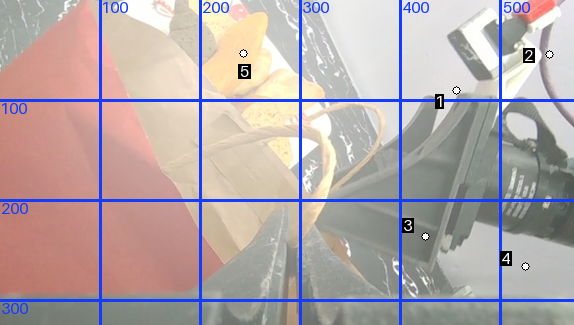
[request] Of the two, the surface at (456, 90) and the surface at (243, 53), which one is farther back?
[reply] The surface at (456, 90)
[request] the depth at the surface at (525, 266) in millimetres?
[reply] 736 millimeters
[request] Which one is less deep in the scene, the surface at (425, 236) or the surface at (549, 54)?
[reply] The surface at (425, 236)
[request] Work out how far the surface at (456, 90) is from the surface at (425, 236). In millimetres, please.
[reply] 619 millimeters
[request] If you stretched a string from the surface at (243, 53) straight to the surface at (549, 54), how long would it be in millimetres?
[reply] 491 millimeters
